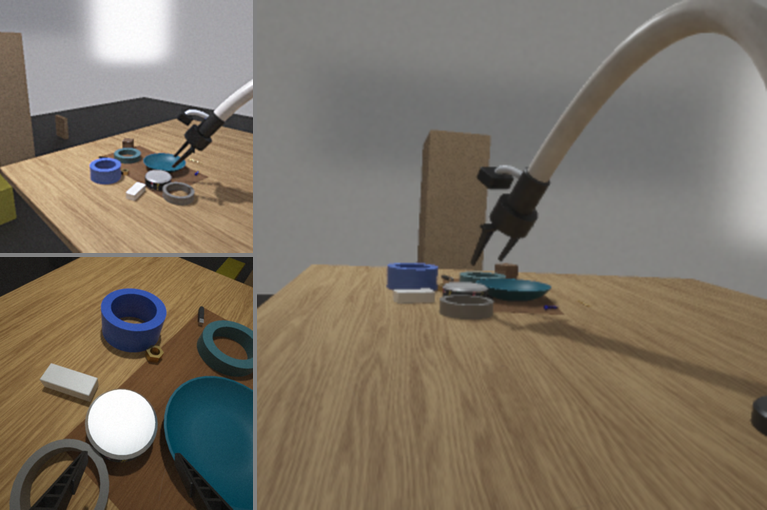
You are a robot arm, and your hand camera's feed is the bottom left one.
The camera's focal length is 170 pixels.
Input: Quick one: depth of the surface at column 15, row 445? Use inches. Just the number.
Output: 8.2
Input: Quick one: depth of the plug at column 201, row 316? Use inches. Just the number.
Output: 13.5
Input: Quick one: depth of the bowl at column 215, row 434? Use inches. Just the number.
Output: 9.0
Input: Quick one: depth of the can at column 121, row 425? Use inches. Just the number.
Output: 7.7
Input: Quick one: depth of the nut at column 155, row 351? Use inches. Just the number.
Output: 11.6
